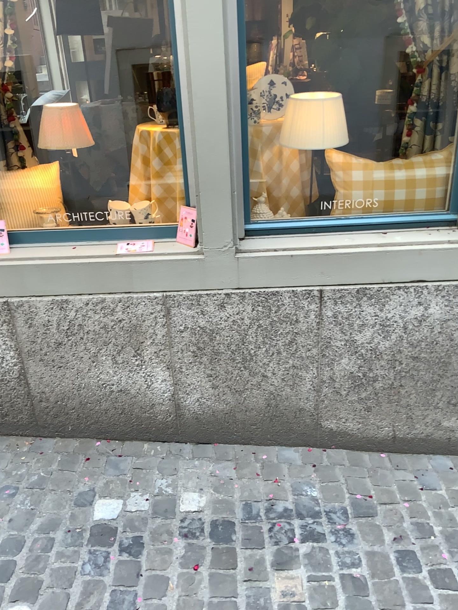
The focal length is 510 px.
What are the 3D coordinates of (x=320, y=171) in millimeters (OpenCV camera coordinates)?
(443, -650, 2455)

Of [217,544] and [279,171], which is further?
[279,171]

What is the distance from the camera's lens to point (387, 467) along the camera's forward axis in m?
2.19

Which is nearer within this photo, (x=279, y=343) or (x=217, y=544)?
(x=217, y=544)

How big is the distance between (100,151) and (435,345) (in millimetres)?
2500

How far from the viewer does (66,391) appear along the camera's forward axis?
220 centimetres

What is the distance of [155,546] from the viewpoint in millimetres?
1785

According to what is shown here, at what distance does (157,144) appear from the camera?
87.5 inches

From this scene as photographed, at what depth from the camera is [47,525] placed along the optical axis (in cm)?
185

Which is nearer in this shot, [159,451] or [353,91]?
[159,451]

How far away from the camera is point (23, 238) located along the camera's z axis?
208 centimetres

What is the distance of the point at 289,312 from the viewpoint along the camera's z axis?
2.03 m

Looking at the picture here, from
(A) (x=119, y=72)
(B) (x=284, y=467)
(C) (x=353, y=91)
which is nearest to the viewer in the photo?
(B) (x=284, y=467)

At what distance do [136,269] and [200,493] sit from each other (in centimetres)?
92

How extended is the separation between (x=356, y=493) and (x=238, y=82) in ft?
5.41

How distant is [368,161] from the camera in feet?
6.92

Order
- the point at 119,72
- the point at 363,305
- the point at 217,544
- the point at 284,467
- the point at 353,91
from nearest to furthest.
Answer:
1. the point at 217,544
2. the point at 363,305
3. the point at 284,467
4. the point at 353,91
5. the point at 119,72

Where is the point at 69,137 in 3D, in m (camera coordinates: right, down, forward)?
(-0.64, -0.67, 2.02)

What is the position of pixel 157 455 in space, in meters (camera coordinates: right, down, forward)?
(-0.31, 0.65, 2.20)

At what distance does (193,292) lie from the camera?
2007 mm

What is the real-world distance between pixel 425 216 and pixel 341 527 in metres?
1.26

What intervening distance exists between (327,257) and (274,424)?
0.79 metres

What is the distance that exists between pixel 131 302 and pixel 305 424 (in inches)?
36.7
